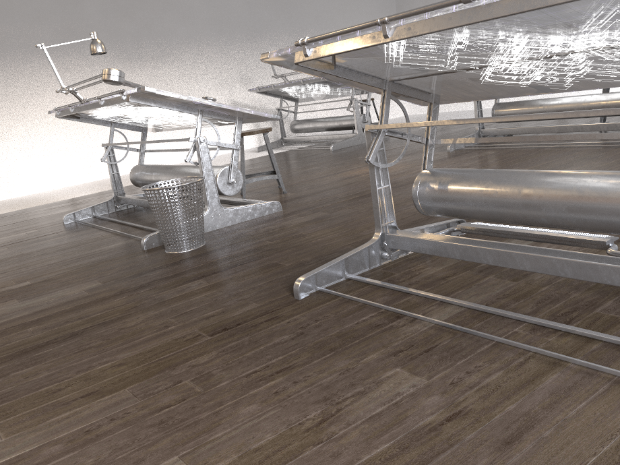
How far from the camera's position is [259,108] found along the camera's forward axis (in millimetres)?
9638

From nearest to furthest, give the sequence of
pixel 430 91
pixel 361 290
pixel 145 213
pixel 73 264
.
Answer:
pixel 361 290, pixel 430 91, pixel 73 264, pixel 145 213

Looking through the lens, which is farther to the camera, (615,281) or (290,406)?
(615,281)

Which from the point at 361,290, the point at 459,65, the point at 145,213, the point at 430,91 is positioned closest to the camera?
the point at 459,65

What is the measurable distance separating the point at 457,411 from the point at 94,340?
1.35m

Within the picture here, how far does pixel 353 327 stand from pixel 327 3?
9384 millimetres

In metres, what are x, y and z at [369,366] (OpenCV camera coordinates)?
(0.16, 0.36, 1.63)

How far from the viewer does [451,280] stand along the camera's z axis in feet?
7.20

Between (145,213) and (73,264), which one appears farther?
(145,213)

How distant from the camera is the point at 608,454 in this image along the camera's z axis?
45.2 inches

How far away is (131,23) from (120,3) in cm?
30

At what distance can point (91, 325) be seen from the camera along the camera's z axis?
7.56ft

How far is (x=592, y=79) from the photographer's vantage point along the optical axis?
2.01 meters

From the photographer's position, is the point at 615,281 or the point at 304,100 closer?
the point at 615,281

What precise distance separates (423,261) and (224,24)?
7.66 metres

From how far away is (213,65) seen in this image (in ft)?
29.8

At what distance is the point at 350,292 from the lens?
2.23m

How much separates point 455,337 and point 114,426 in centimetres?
95

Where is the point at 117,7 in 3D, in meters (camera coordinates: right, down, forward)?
(-2.66, -3.12, 8.11)

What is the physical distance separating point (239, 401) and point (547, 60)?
136 cm

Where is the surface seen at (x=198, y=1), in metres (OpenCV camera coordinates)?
(-1.68, -3.47, 8.81)

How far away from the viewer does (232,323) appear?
209 centimetres

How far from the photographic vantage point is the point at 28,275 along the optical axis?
3.27 m
